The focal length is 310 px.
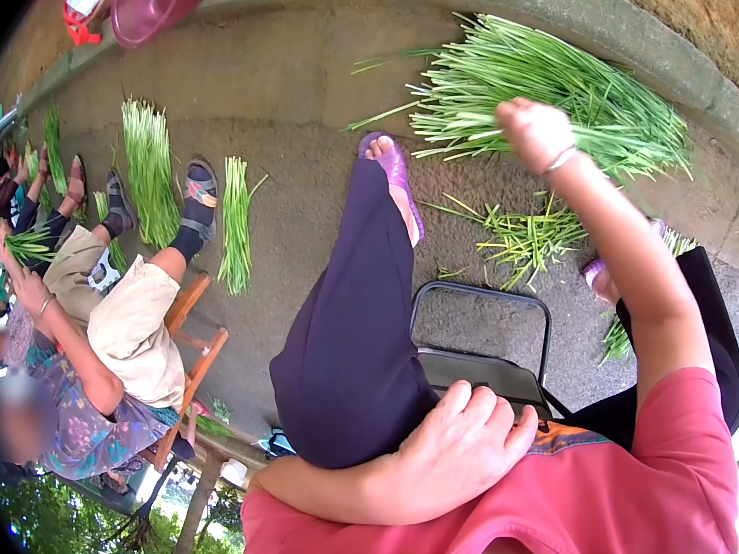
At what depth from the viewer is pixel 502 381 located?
524 mm

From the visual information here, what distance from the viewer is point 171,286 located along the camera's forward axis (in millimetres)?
571

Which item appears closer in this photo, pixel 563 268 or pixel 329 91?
pixel 329 91

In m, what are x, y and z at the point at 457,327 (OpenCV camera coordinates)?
(0.216, 0.127, 0.740)

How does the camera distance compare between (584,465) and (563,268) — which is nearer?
(584,465)

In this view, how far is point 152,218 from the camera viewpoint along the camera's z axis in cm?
75.9

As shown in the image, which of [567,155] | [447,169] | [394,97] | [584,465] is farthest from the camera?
[447,169]

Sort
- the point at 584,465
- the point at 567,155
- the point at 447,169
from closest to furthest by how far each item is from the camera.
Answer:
1. the point at 584,465
2. the point at 567,155
3. the point at 447,169

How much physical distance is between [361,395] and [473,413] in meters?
0.08

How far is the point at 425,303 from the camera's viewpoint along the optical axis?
717 millimetres

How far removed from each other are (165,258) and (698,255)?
984mm

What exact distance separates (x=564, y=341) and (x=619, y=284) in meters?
0.53

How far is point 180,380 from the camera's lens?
0.67 m

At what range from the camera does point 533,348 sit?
2.349 ft

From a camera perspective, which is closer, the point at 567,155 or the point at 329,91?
the point at 567,155

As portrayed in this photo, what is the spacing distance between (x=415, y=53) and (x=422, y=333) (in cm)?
63.9

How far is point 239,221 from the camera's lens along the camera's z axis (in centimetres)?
70.8

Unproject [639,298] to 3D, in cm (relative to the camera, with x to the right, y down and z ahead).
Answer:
(24.9, 2.0, 20.4)

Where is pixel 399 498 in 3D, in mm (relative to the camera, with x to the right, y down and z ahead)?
(14, 151, 170)

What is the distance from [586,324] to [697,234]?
382 mm

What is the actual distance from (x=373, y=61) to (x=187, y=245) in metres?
0.56

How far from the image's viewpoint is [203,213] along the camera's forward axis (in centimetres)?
67.5

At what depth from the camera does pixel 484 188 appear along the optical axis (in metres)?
0.52
